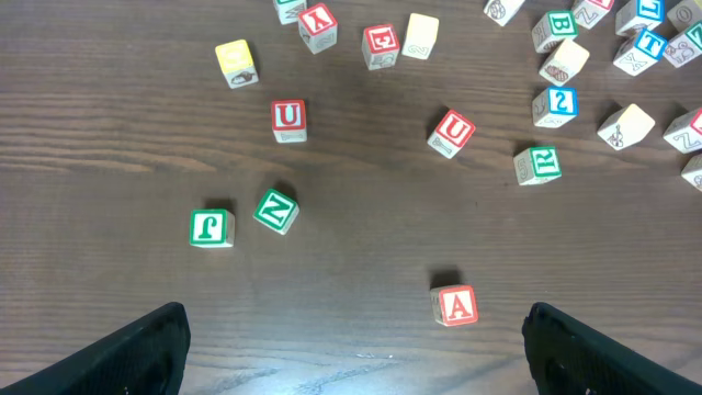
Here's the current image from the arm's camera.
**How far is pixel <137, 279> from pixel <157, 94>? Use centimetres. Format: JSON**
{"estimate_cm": 18.2}

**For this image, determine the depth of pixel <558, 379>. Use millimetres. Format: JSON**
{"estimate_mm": 78}

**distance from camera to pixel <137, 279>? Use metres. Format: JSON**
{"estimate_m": 0.319}

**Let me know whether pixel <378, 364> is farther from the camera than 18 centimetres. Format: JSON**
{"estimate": true}

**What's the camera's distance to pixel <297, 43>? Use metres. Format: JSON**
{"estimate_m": 0.380}

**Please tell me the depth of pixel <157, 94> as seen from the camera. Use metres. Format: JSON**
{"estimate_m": 0.357}

